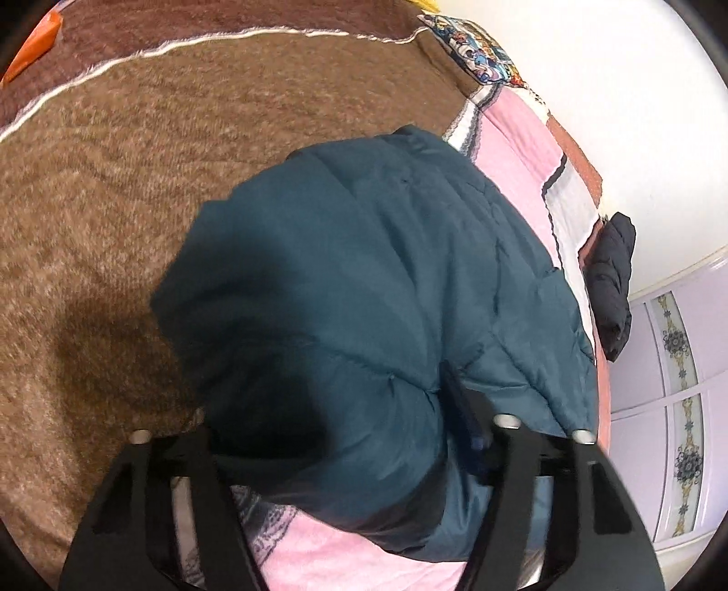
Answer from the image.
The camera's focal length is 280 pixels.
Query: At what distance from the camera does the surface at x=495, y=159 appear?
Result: Maybe 50.8 cm.
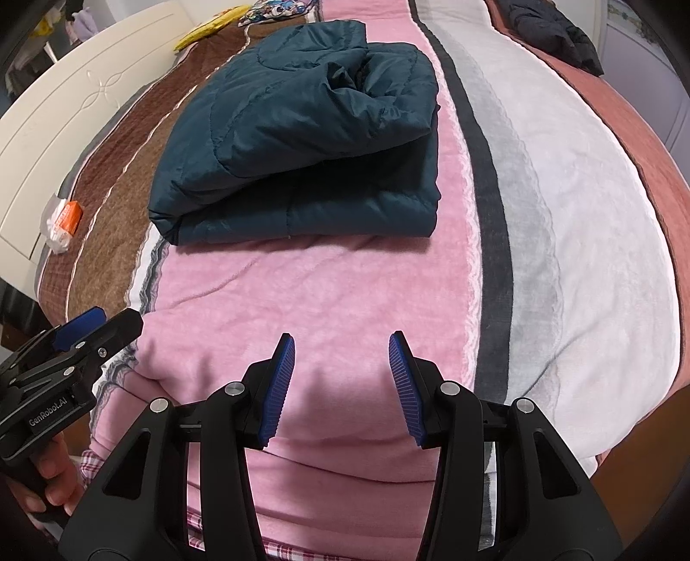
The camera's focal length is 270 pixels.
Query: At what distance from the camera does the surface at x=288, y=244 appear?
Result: Maybe 23.5 cm.
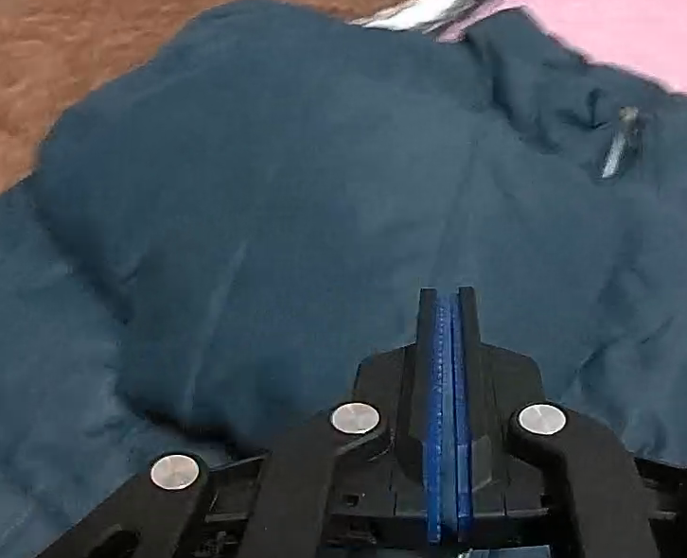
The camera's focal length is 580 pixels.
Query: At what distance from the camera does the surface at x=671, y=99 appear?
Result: Maybe 36.5 cm.
